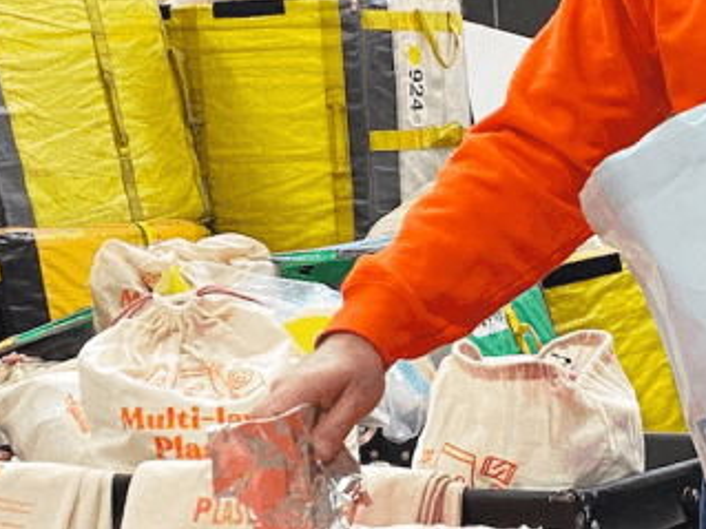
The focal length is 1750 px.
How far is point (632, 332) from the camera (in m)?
3.365
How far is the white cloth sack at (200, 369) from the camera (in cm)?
243.6
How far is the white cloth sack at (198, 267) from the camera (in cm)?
292.0
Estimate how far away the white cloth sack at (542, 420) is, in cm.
222.1
